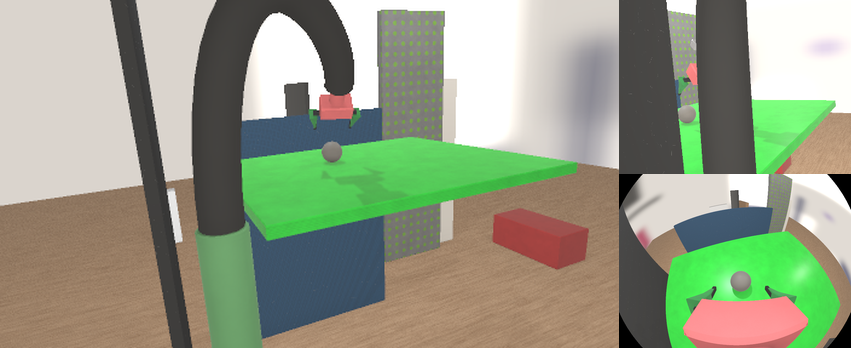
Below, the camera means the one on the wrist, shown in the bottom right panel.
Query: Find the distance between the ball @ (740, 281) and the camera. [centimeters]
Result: 21.4 centimeters
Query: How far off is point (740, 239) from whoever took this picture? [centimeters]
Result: 44.3 centimeters
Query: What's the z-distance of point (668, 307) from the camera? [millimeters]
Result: 203 millimeters
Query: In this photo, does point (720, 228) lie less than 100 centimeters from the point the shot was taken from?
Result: Yes
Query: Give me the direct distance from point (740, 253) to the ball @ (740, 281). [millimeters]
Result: 177 millimeters
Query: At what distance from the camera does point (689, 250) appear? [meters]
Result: 0.665 meters
